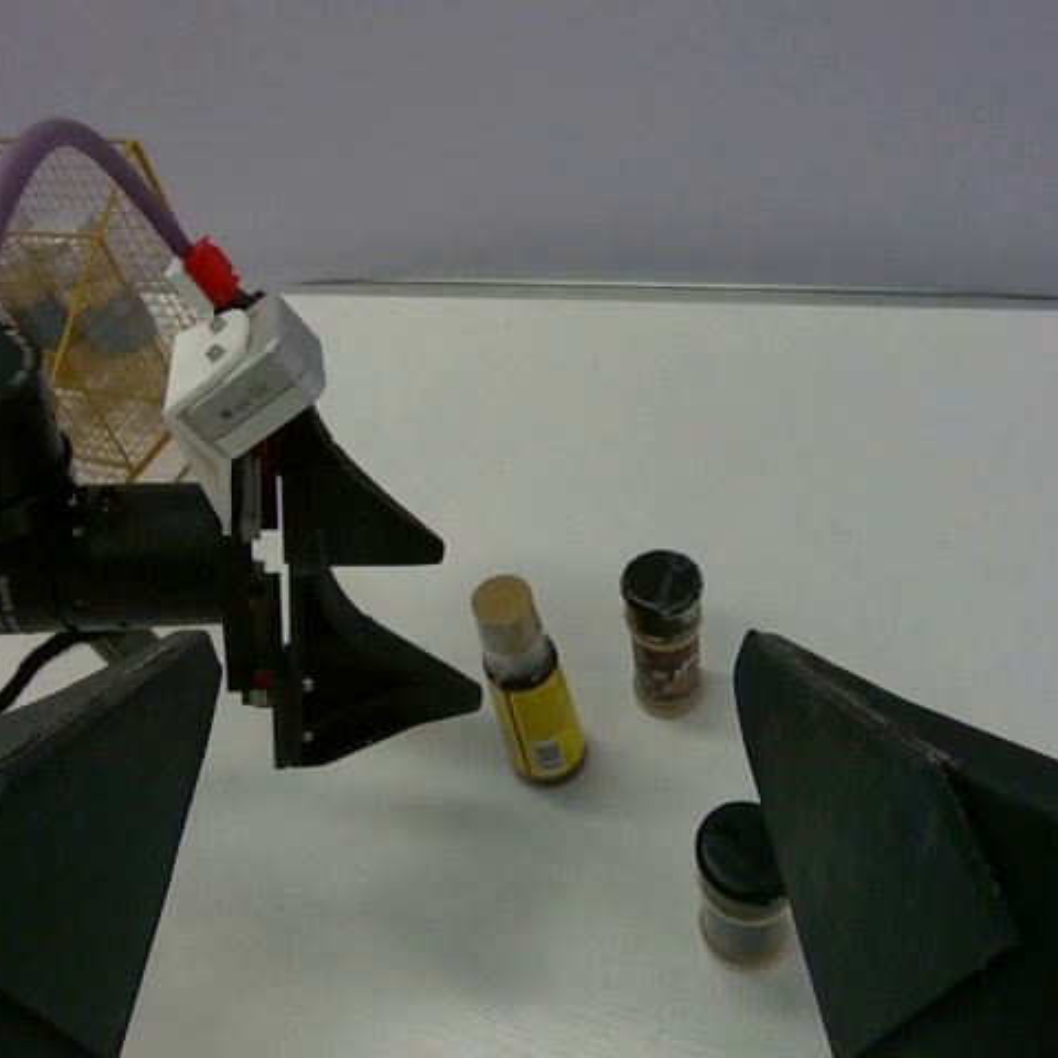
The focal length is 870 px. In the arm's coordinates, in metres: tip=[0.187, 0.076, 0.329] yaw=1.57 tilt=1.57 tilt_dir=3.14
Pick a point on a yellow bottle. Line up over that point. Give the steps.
Yellow bottle: pixel (530, 688)
Spot straight below the gripper: (628, 1041)
Error right in the image ~ -0.024 m
Error up in the image ~ 0.131 m
Image right, in the arm's axes = (cos(yaw), sin(yaw)) = (cos(1.57), sin(1.57)) = (0.001, 1.000)
Image up, in the arm's axes = (-sin(yaw), cos(yaw)) = (-1.000, 0.001)
Move = error right * image right + error up * image up = -0.024 * (0.001, 1.000) + 0.131 * (-1.000, 0.001) = (-0.131, -0.024) m
New position = tip + move = (0.187, 0.076) + (-0.131, -0.024) = (0.056, 0.052) m
Length of the move = sqrt((-0.131)**2 + (-0.024)**2) = 0.133 m
Already lined up (within 0.02 m)? 0.133 >= 0.02, so no
